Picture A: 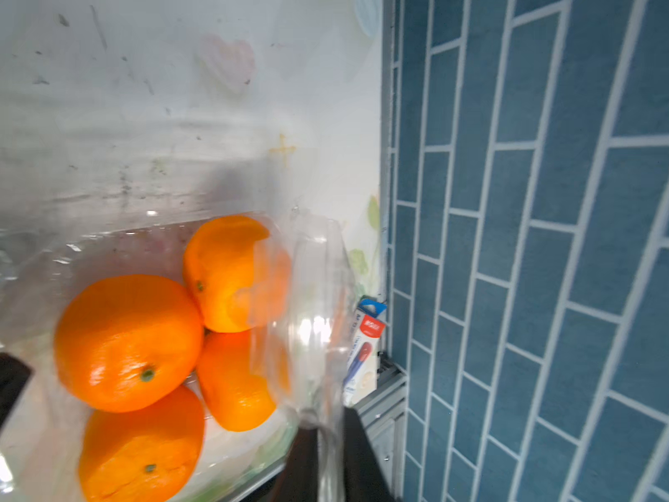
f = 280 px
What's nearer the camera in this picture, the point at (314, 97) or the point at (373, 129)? point at (314, 97)
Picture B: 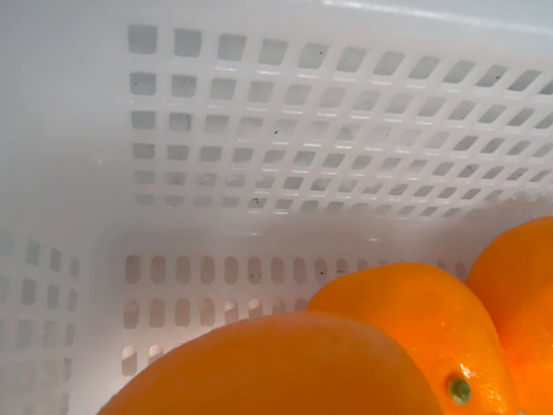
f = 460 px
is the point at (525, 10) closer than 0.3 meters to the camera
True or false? true
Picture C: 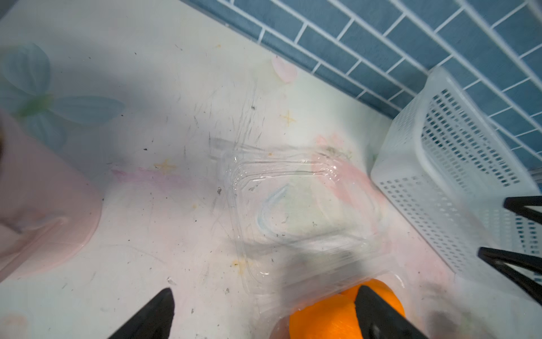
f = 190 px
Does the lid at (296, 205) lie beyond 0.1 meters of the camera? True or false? true
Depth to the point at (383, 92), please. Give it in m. 0.418
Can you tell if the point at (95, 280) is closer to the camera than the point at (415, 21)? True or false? true
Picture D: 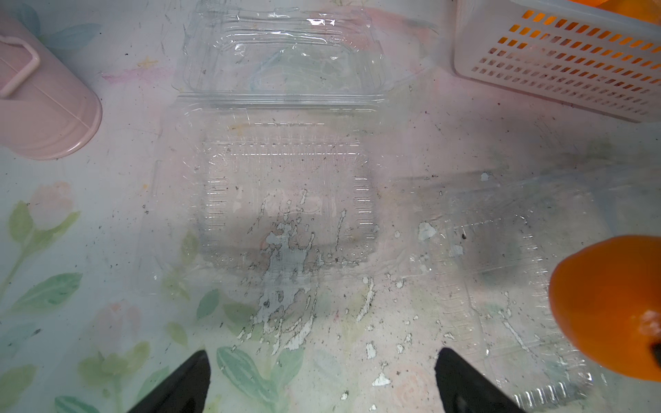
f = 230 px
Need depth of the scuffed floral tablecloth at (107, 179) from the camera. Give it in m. 0.232
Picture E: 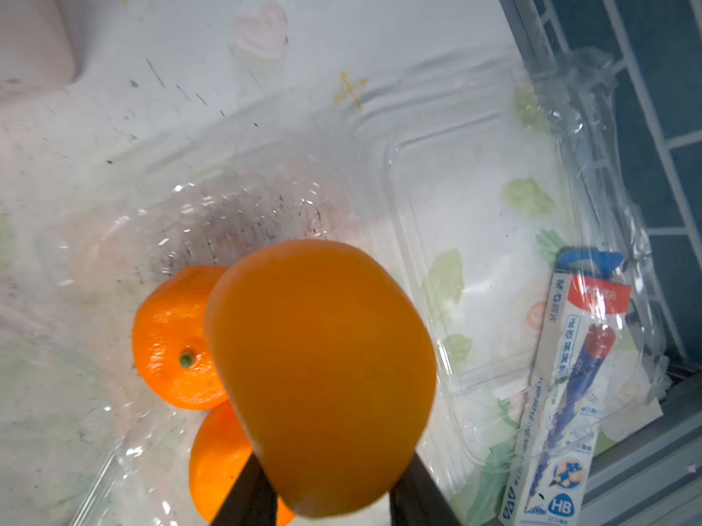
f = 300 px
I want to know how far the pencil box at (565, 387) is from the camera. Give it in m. 0.226
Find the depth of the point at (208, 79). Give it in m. 0.192
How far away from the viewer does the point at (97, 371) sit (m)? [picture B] 0.164
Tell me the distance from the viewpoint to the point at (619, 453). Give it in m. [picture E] 0.249
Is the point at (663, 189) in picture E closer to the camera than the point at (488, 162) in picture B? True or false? false
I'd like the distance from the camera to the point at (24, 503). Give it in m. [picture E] 0.186
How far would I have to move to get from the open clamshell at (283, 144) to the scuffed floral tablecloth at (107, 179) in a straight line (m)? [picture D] 0.178
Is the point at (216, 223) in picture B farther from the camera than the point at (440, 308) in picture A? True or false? false
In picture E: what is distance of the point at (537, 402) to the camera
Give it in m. 0.229
